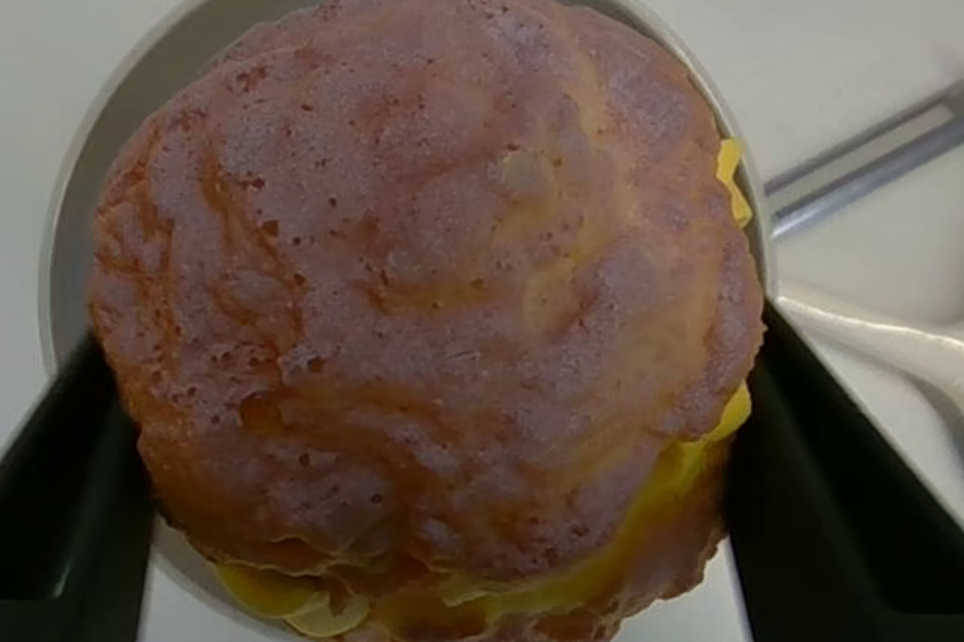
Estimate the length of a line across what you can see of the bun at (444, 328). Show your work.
Actual span ~ 6.8 cm
Endpoints: (90, 271), (747, 378)
Span in pixels = sqrt((747 - 90)**2 + (378 - 271)**2) = 666 px
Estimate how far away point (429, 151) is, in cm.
8.7
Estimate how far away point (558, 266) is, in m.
0.087
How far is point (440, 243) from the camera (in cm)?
8.5
